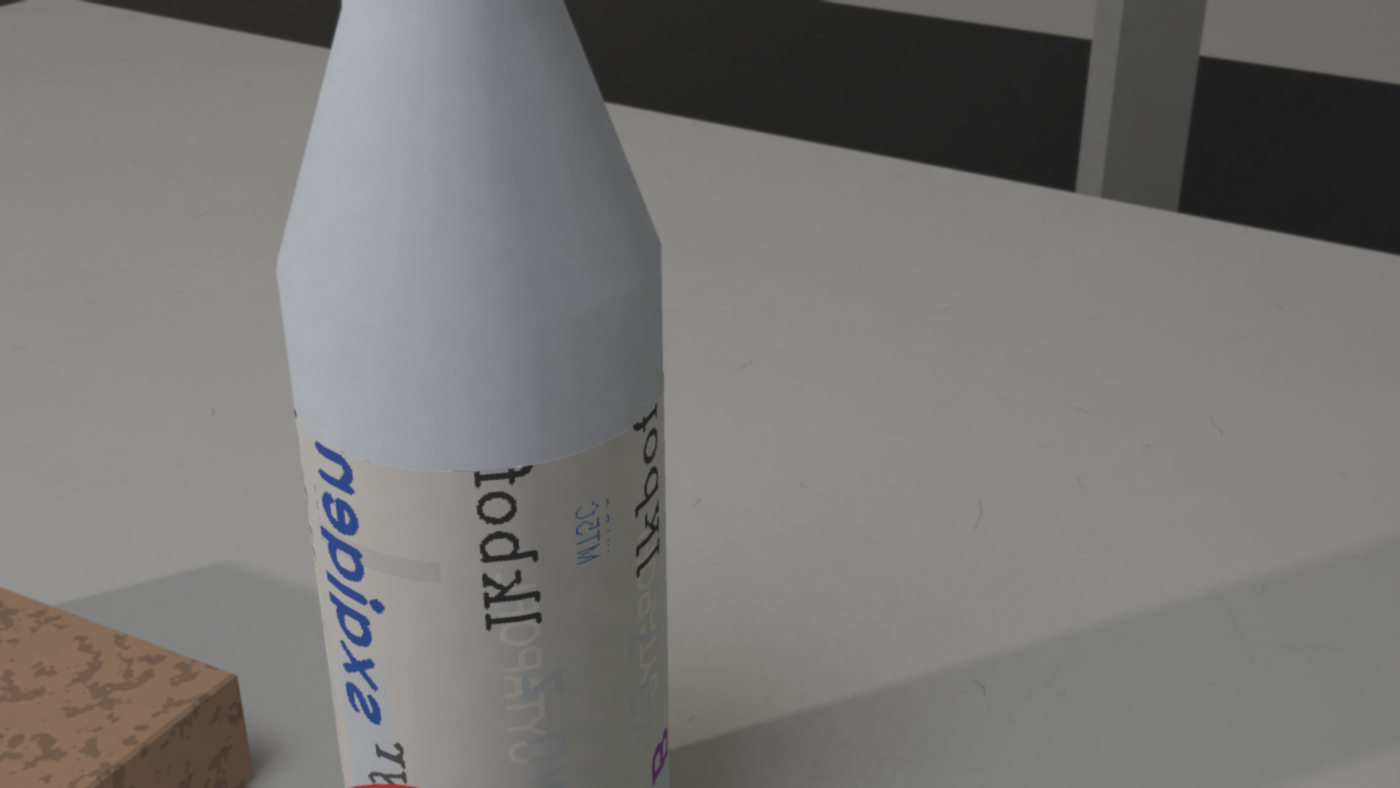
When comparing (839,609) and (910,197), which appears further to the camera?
(910,197)

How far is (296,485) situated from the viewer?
0.461 metres

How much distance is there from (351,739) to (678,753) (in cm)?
10.0

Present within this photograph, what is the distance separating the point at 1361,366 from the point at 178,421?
0.379 meters

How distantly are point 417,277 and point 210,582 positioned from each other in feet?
0.720

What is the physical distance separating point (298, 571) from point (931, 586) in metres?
0.165

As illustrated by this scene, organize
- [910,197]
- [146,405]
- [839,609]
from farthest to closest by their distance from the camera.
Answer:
1. [910,197]
2. [146,405]
3. [839,609]

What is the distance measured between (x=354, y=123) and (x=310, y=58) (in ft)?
2.196

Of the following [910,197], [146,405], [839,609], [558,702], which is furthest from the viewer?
[910,197]

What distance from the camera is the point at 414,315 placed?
0.227 m

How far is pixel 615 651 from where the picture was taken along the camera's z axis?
0.866 ft

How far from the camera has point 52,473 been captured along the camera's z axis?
1.533 feet

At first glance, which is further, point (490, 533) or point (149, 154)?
point (149, 154)

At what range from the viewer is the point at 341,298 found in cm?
23.1

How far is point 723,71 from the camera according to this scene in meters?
4.033

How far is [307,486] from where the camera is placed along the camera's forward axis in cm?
25.8

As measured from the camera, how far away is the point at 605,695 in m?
0.266

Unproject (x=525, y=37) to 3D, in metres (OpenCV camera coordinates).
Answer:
(-0.025, -0.050, 0.226)

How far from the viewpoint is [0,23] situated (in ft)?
3.050

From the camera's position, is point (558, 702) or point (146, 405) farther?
point (146, 405)

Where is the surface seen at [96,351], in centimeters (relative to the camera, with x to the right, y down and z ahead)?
(-20.3, -1.4, 54.0)

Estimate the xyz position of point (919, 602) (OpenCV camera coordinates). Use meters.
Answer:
(0.056, 0.053, 0.408)
